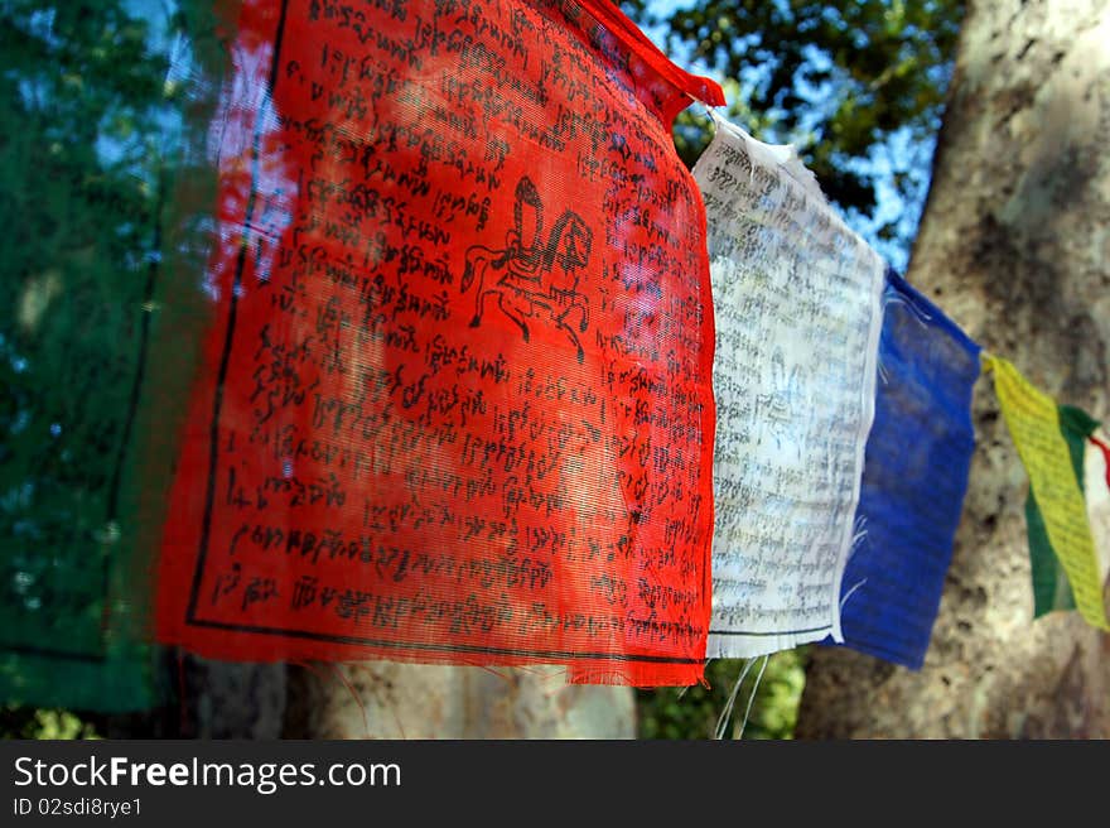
depth separation the spot at column 18, row 490 to the spot at column 611, row 458 - 1.0 feet
estimated 3D distance, the tree trunk at pixel column 453, row 704 to the spot at column 641, row 432 - 3.7 feet
the tree trunk at pixel column 453, row 704 range from camera - 8.8 feet
estimated depth of the spot at column 486, row 48 - 5.2 feet
the spot at column 641, row 432 camera distance - 5.5 feet
